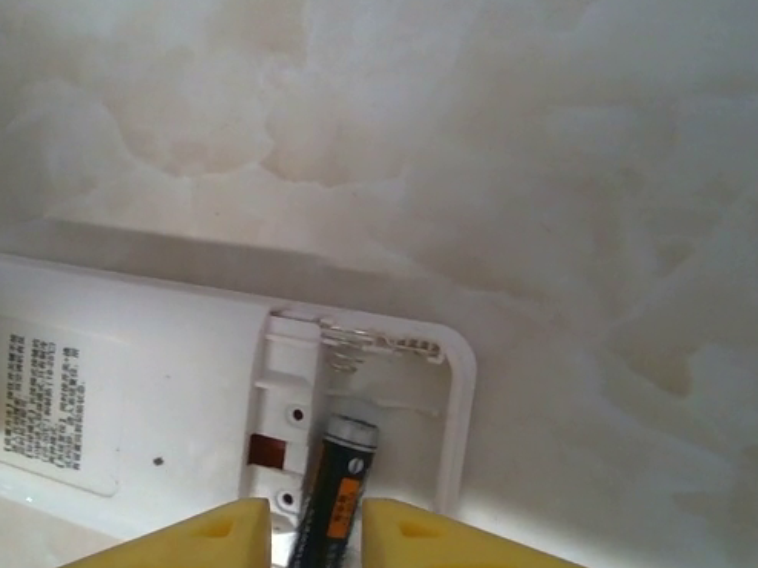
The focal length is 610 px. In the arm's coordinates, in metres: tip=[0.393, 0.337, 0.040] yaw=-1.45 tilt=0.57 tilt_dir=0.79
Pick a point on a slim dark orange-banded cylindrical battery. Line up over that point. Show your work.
Slim dark orange-banded cylindrical battery: pixel (336, 485)
Where the gripper would land: (341, 503)
Error right in the picture ≈ -0.001 m
Error up in the picture ≈ 0.003 m
Picture right, in the arm's axes = (cos(yaw), sin(yaw)) = (cos(-1.45), sin(-1.45)) = (0.121, -0.993)
Picture up, in the arm's axes = (-sin(yaw), cos(yaw)) = (0.993, 0.121)
Move = error right * picture right + error up * picture up = -0.001 * (0.121, -0.993) + 0.003 * (0.993, 0.121) = (0.003, 0.001) m
Goal = tip + move = (0.393, 0.337) + (0.003, 0.001) = (0.396, 0.338) m
Distance to move = sqrt(0.003^2 + 0.001^2) = 0.003 m
Lined up to begin with (within 0.02 m)? 0.003 < 0.02, so yes
